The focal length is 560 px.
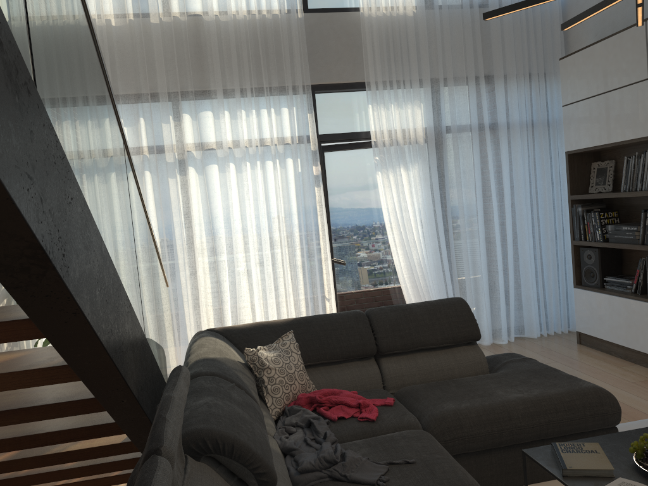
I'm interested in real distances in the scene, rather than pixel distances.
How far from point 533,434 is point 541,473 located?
8.1 inches

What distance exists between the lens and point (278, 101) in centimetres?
471

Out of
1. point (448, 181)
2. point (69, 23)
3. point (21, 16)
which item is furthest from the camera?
point (448, 181)

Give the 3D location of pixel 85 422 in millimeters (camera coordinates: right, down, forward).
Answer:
(-883, 665, 2080)

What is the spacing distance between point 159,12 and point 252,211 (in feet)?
5.88

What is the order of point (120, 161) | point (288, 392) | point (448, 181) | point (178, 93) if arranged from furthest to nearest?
point (448, 181) > point (178, 93) > point (288, 392) > point (120, 161)

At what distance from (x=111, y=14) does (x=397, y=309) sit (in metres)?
3.19

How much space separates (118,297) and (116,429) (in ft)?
2.61

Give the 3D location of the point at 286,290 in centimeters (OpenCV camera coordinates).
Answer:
(-32, 41, 478)

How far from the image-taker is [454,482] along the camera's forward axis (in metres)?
1.96

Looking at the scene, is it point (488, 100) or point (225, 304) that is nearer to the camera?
point (225, 304)

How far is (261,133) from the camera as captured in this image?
15.5ft

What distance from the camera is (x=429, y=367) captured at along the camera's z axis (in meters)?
3.23

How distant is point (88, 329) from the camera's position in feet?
3.90

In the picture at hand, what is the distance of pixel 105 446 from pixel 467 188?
3765 mm

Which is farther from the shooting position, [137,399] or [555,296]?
[555,296]

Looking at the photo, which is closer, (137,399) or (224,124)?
(137,399)

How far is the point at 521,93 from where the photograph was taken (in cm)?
511

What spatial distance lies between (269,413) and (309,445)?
0.41 m

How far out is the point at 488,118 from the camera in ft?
17.1

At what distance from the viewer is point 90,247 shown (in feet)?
4.09

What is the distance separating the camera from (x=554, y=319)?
17.5 ft

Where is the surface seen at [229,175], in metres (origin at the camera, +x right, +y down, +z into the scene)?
(-0.79, -0.56, 4.68)
